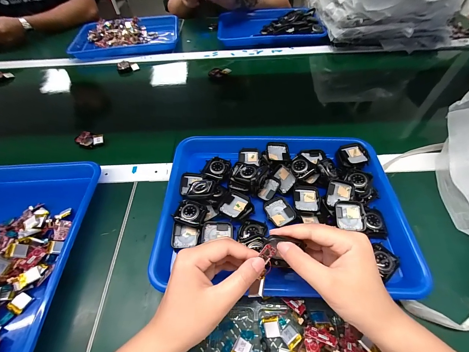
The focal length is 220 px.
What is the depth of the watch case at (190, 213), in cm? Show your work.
Edges: (175, 211), (204, 222)
Real size ≈ 4.2 cm
Apparent size = √((204 − 175)² + (222 − 211)²) = 31 px
Distance from the camera = focal length × real size / apparent size = 220 × 4.2 / 31 = 29.8 cm
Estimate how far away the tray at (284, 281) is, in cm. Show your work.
Edges: (148, 264), (429, 269)
Real size ≈ 40.6 cm
Apparent size = √((429 − 148)² + (269 − 264)²) = 281 px
Distance from the camera = focal length × real size / apparent size = 220 × 40.6 / 281 = 31.8 cm
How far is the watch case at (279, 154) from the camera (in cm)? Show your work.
Edges: (266, 153), (289, 153)
Real size ≈ 3.8 cm
Apparent size = 289 − 266 = 23 px
Distance from the camera = focal length × real size / apparent size = 220 × 3.8 / 23 = 36.3 cm
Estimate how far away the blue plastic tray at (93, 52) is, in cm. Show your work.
Edges: (67, 47), (179, 35)
Real size ≈ 36.1 cm
Apparent size = √((179 − 67)² + (47 − 35)²) = 113 px
Distance from the camera = focal length × real size / apparent size = 220 × 36.1 / 113 = 70.3 cm
